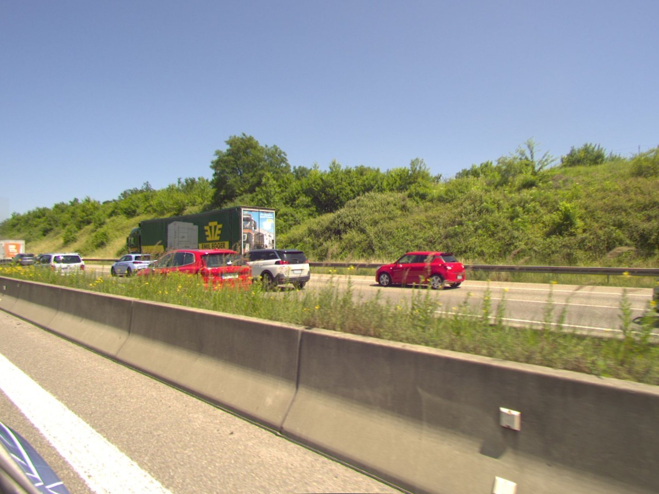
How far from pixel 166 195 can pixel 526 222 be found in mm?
67075

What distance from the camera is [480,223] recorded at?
26866 mm

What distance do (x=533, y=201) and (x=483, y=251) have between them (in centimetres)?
524

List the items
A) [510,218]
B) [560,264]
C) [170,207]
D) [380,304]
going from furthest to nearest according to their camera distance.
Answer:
[170,207] > [510,218] > [560,264] > [380,304]

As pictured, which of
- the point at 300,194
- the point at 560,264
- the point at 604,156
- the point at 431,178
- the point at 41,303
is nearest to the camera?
the point at 41,303

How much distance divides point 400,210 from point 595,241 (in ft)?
50.5

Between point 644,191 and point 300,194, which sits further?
point 300,194

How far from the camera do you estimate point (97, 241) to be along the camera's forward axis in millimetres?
76976

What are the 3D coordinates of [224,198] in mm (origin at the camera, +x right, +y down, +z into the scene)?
(-14321, -6466, 56773)

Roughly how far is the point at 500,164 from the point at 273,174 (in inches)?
1196

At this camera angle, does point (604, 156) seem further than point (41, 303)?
Yes

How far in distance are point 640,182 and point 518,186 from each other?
9.02m

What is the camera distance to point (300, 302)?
45.2ft

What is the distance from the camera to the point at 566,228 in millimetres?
22333

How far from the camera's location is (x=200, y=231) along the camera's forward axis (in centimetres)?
2693

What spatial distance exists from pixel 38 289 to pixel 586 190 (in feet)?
97.1

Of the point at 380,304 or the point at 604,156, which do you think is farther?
the point at 604,156

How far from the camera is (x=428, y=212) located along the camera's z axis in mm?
32516

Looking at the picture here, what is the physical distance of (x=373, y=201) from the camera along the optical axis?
36906 millimetres

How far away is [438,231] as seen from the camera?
2856cm

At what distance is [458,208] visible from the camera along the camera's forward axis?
3059 cm

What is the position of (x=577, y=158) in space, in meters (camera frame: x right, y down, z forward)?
(20.97, -7.25, 33.86)

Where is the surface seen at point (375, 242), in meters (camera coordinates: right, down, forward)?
(3.48, -0.33, 30.68)
